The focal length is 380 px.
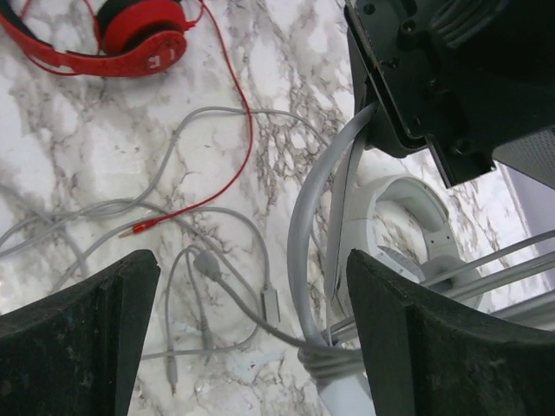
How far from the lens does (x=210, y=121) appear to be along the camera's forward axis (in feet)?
1.409

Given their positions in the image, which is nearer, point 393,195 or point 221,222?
point 221,222

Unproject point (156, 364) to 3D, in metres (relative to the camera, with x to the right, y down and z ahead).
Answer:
(-0.117, 0.151, 0.356)

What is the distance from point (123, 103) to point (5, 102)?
0.352 ft

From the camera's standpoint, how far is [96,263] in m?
0.352

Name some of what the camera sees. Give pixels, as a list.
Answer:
- grey band (303, 235)

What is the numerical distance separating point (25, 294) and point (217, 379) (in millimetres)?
197

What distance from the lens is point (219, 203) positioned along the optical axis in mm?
414

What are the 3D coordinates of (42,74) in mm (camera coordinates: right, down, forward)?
(-236, -135, 366)

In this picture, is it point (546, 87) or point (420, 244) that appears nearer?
point (546, 87)

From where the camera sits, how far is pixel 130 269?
4.69 inches

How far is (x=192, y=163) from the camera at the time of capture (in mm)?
410

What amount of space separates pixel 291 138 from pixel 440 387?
41.6 cm

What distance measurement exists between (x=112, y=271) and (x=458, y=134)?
113mm

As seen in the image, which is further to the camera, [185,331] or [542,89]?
[185,331]

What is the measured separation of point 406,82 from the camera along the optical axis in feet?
0.397

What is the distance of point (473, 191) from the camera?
585 millimetres

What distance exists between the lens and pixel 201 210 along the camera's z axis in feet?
1.322
